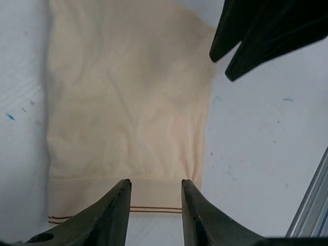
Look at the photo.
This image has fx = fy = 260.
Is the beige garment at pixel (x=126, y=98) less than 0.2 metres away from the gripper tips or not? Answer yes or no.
yes
